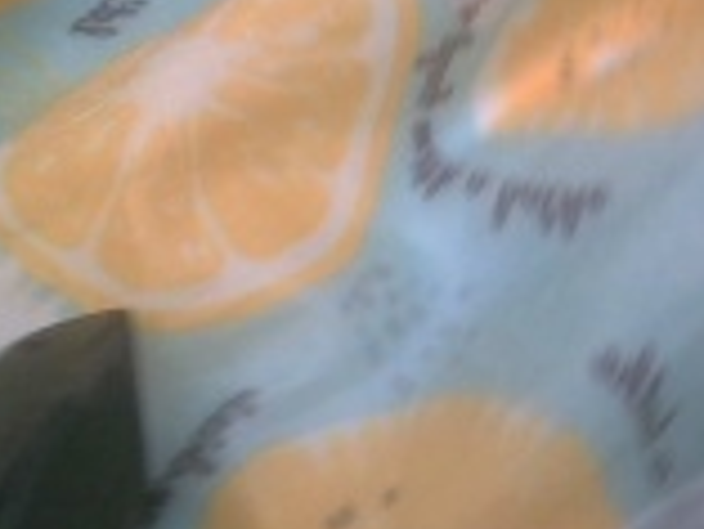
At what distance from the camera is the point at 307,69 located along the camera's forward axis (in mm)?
120

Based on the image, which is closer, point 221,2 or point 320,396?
point 320,396

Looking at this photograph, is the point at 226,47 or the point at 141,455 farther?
the point at 226,47

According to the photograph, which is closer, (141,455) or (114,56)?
(141,455)

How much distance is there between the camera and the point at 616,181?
114mm

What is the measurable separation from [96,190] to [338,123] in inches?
1.15

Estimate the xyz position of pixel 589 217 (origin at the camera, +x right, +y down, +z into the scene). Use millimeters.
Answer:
(28, -5, 113)

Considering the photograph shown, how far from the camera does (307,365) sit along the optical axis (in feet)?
0.351

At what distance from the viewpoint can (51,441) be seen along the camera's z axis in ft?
0.238

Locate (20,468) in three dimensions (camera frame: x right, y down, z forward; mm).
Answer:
(-23, 14, 69)

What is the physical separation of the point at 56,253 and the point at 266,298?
2.5 cm

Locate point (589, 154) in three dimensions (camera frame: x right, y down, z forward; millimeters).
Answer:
(29, -13, 116)

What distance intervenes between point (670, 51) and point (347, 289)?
0.052 metres

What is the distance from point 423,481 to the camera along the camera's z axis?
0.101m

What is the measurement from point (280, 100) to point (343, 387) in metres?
0.036

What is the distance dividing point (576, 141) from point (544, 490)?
0.043 meters

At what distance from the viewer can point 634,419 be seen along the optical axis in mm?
103

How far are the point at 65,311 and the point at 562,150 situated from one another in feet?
0.197

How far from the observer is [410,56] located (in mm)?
122

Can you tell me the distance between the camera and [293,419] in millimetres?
105

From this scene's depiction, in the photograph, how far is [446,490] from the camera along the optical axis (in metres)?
0.100
